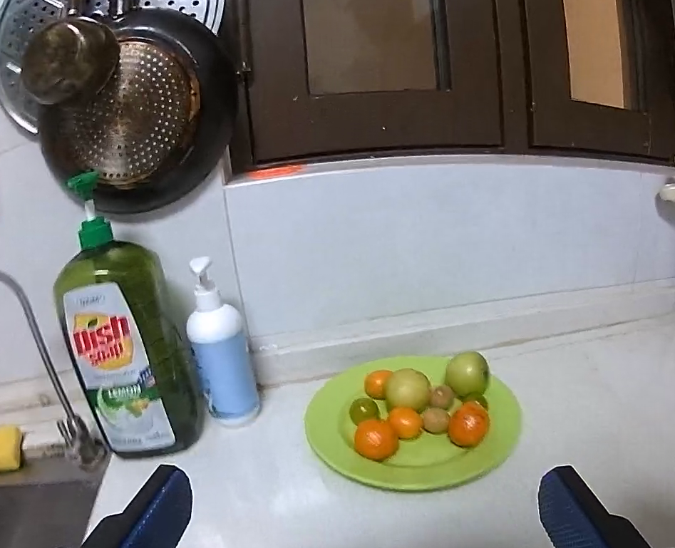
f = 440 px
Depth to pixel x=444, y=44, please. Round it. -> About 21 inches.
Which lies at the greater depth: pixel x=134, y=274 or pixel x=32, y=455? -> Pixel x=32, y=455.
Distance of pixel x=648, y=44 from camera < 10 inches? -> No.
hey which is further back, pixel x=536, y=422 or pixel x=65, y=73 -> Pixel x=536, y=422.
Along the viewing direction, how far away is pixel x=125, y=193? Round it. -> About 17 inches.
